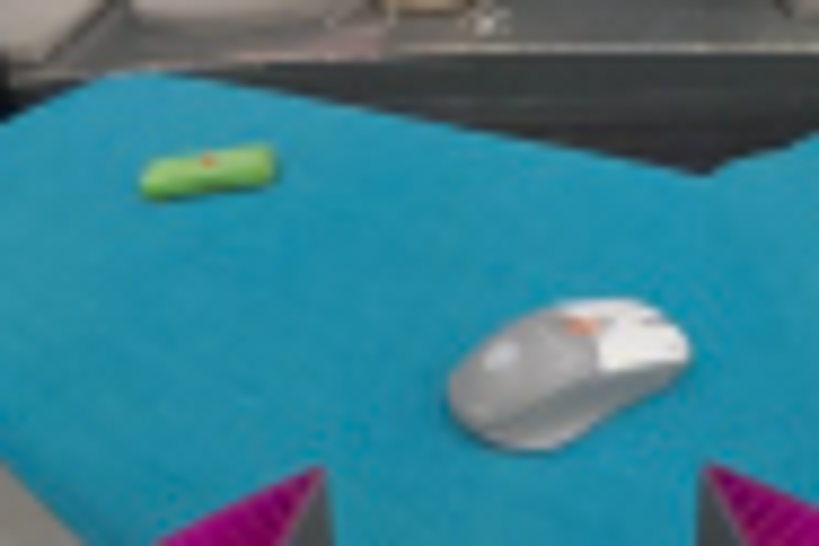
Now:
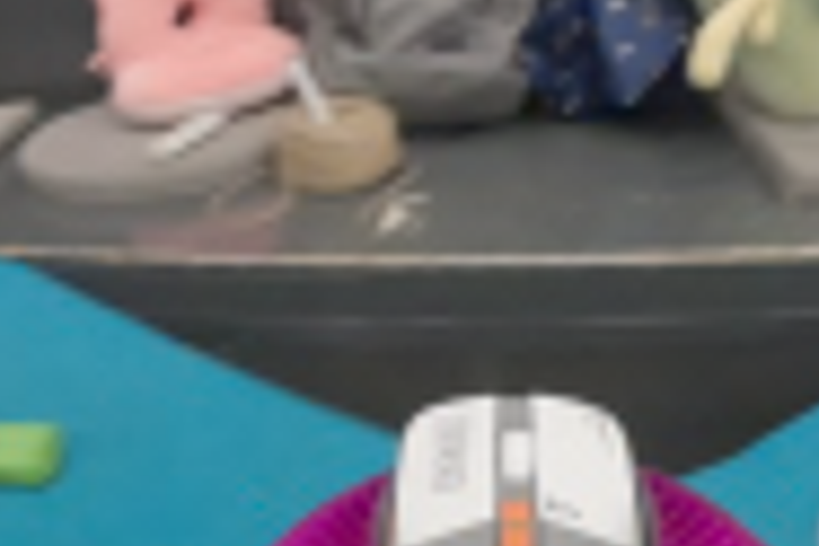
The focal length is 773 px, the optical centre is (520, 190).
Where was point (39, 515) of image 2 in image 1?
[269, 202]
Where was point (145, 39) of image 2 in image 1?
out of view
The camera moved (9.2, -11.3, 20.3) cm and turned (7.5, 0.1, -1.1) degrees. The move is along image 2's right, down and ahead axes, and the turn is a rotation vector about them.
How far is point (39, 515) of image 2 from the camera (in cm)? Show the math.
Match in image 1: (269, 202)
Lens distortion: too large to triangulate
Estimated depth ~ 36.0 cm
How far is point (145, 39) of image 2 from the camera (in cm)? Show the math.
Match in image 1: out of view, so can't triangulate
Estimated depth ~ 103.3 cm
